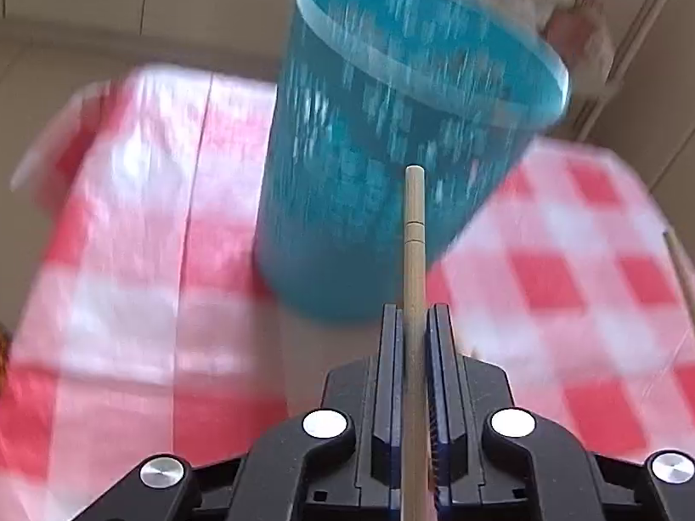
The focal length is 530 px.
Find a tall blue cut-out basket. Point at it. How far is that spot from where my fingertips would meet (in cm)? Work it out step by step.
Where the fingertips would meet: pixel (404, 325), depth ≈ 13.1 cm
Tall blue cut-out basket: pixel (411, 97), depth ≈ 17.4 cm
Ahead = object depth - fingertip depth = 17.4 - 13.1 = 4.3 cm
Right of the fingertips ≈ 0.2 cm
Down from the fingertips ≈ -6.5 cm
Distance = √(ahead² + right² + down²) = √(4.3² + 0.2² + (-6.5)²) = 7.8 cm
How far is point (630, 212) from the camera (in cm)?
47.1
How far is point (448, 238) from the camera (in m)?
0.240
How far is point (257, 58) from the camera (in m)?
1.119
